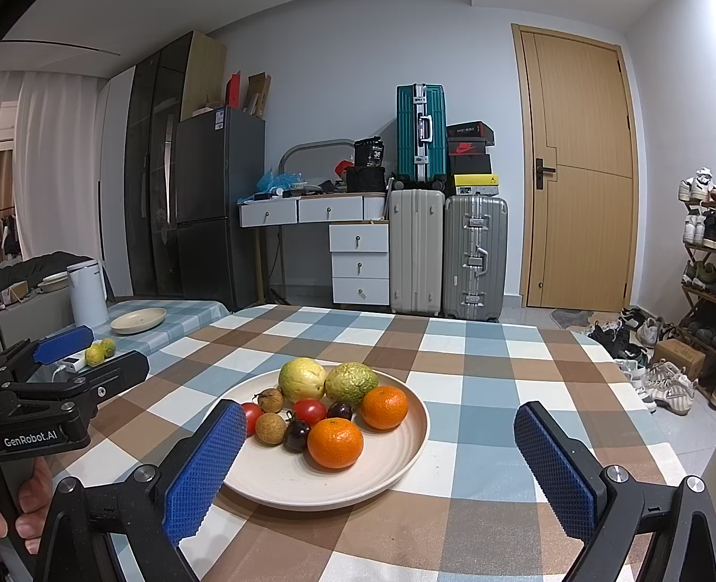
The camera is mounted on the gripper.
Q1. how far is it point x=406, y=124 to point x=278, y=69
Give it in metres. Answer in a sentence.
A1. As the crow flies, point x=406, y=124 to point x=278, y=69 is 1.50 metres.

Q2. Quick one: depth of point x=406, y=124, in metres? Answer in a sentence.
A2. The z-distance from the camera to point x=406, y=124 is 1.81 metres.

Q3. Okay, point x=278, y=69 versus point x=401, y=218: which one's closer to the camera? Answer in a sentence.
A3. Of point x=278, y=69 and point x=401, y=218, the one in front from the camera's view is point x=401, y=218.

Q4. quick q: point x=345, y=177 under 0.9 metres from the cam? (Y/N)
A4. N

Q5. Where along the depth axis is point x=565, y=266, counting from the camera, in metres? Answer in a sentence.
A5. As far as I can tell, point x=565, y=266 is 2.20 metres from the camera.

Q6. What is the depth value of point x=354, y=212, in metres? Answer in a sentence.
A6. The distance between the lens and point x=354, y=212 is 1.98 metres.

